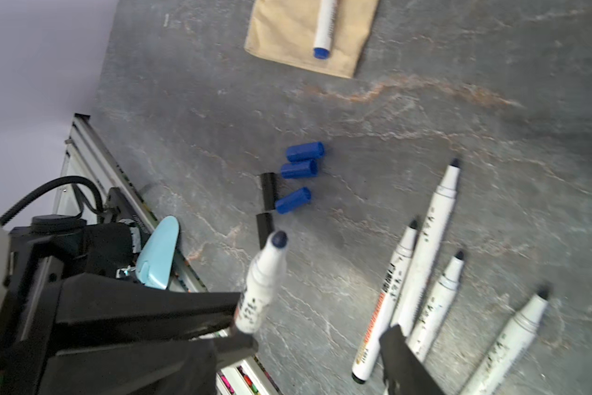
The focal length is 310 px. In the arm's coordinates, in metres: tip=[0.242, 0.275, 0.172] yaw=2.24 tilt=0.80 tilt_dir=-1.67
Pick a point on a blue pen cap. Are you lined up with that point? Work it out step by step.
Blue pen cap: at (297, 197)
Spot straight below the gripper: (426, 267)
Error right in the image ≈ -0.109 m
Error up in the image ≈ 0.046 m
Image right, in the arm's axes = (cos(yaw), sin(yaw)) = (cos(2.24), sin(2.24)) = (-0.620, 0.784)
Image up, in the arm's axes = (-sin(yaw), cos(yaw)) = (-0.784, -0.620)
Move = error right × image right + error up × image up = -0.109 × (-0.620, 0.784) + 0.046 × (-0.784, -0.620) = (0.032, -0.114) m
New position = tip + move = (0.242, 0.275) + (0.032, -0.114) = (0.274, 0.161) m
Length of the move = √(0.032² + (-0.114)²) = 0.118 m
Lined up (within 0.02 m)? 0.118 ≥ 0.02, so no
